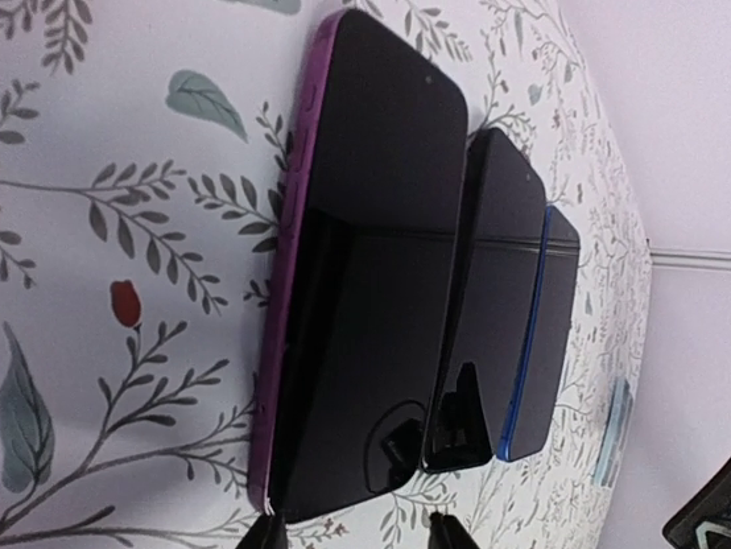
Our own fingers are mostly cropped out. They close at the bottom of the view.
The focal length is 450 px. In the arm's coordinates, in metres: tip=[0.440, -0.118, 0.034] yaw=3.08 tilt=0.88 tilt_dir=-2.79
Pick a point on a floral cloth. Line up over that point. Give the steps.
Floral cloth: pixel (115, 128)
Where the gripper would land: (286, 496)
Error right in the image ≈ -0.037 m
Error up in the image ≈ 0.089 m
Image right, in the arm's axes = (cos(yaw), sin(yaw)) = (cos(3.08), sin(3.08)) = (-0.998, 0.062)
Image up, in the arm's axes = (-sin(yaw), cos(yaw)) = (-0.062, -0.998)
Move = error right × image right + error up × image up = -0.037 × (-0.998, 0.062) + 0.089 × (-0.062, -0.998) = (0.031, -0.091) m
New position = tip + move = (0.440, -0.118) + (0.031, -0.091) = (0.471, -0.209) m
Length of the move = √(0.031² + (-0.091)²) = 0.096 m
Lined up to begin with (within 0.02 m)? 0.096 ≥ 0.02, so no
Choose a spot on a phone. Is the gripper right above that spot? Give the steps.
Phone: pixel (350, 359)
Where the gripper would land: (286, 496)
Error right in the image ≈ 0.024 m
Error up in the image ≈ 0.033 m
Image right, in the arm's axes = (cos(yaw), sin(yaw)) = (cos(3.08), sin(3.08)) = (-0.998, 0.062)
Image up, in the arm's axes = (-sin(yaw), cos(yaw)) = (-0.062, -0.998)
Move = error right × image right + error up × image up = 0.024 × (-0.998, 0.062) + 0.033 × (-0.062, -0.998) = (-0.026, -0.031) m
New position = tip + move = (0.440, -0.118) + (-0.026, -0.031) = (0.414, -0.149) m
Length of the move = √((-0.026)² + (-0.031)²) = 0.040 m
Lined up (within 0.02 m)? 0.040 ≥ 0.02, so no
